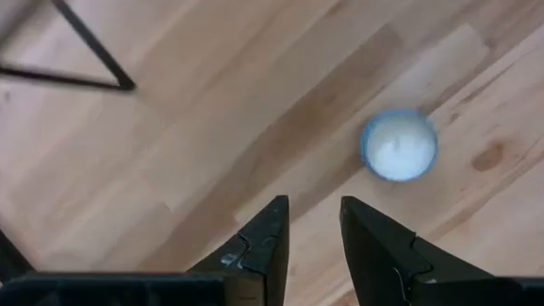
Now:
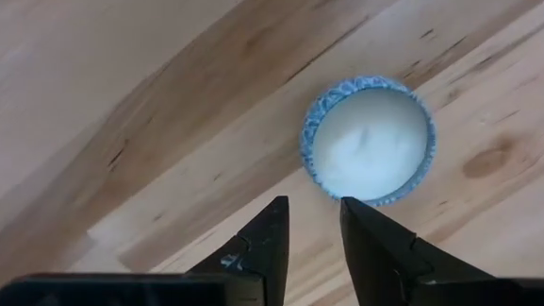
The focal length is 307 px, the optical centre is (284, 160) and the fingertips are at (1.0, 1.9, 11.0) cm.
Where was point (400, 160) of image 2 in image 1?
[420, 157]
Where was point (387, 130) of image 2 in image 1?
[410, 140]
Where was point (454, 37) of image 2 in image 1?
[446, 84]
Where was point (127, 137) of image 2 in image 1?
[259, 158]
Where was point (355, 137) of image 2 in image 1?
[391, 144]
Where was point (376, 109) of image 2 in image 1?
[401, 128]
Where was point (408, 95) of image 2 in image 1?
[418, 118]
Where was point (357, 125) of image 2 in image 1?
[391, 138]
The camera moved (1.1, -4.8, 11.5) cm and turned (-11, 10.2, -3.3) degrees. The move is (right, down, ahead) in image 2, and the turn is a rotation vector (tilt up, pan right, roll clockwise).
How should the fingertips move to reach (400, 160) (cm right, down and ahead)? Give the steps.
Same point in image 1: (420, 157)
Lens distortion: small
Without the rotation = (420, 157) rotated by (11, -10.2, 3.3) degrees = (362, 105)
Shift in y = 105 − 160 = -55 px
Pixels from centre = 105 − 160 = -55 px
Depth = (focal length × move down − pixels from centre × move ahead) / shift = (307 × (-4.8) − (-55) × 11.5) / (-55) = (-1473.6 − (-632.5)) / (-55) = -841.1 / (-55) = 15.3 cm
Right of the camera = (x − centre x) × depth / focal length = (400 − 284) × 15.3 / 307 = 5.8 cm
Down from the camera = (y − centre y) × depth / focal length = (160 − 160) × 15.3 / 307 = 0.0 cm
From the fingertips = (right, down, depth) − fingertips = (5.8, 0.0, 15.3) − (1.0, 1.9, 11.0) = (4.8, -1.9, 4.3) cm
Between the fingers? no
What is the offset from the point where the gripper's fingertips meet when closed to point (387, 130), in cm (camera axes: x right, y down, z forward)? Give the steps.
Same point in image 1: (410, 140)
Lens distortion: small
Without the rotation = (410, 140) rotated by (11, -10.2, 3.3) degrees = (355, 88)
Shift in y = 88 − 130 = -42 px
Pixels from centre = 88 − 160 = -72 px
Depth = (focal length × move down − pixels from centre × move ahead) / shift = (307 × (-4.8) − (-72) × 11.5) / (-42) = (-1473.6 − (-828)) / (-42) = -645.6 / (-42) = 15.4 cm
Right of the camera = (x − centre x) × depth / focal length = (387 − 284) × 15.4 / 307 = 5.2 cm
Down from the camera = (y − centre y) × depth / focal length = (130 − 160) × 15.4 / 307 = -1.5 cm
From the fingertips = (right, down, depth) − fingertips = (5.2, -1.5, 15.4) − (1.0, 1.9, 11.0) = (4.2, -3.4, 4.4) cm
Between the fingers? no
